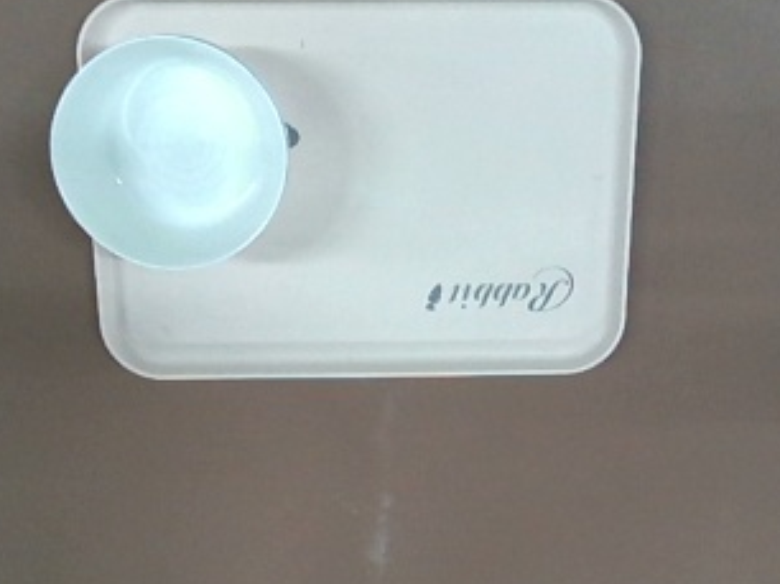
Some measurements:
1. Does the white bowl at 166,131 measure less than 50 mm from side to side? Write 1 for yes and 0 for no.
0
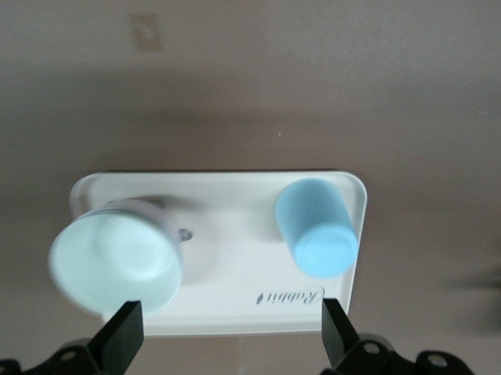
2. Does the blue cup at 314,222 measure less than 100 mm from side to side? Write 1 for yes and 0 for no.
1
